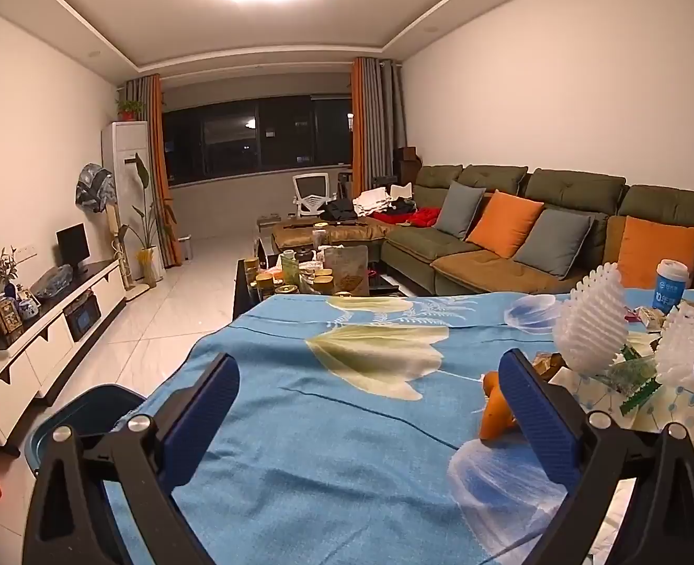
The z-distance from the camera to point (x=404, y=63) is 335 cm.
The z-distance from the camera to point (x=388, y=289) is 133 cm.
The z-distance from the camera to point (x=136, y=323) is 204 cm.
The z-distance from the camera to point (x=166, y=238) is 320 cm.
The z-distance from the camera to point (x=505, y=48) is 180 cm.
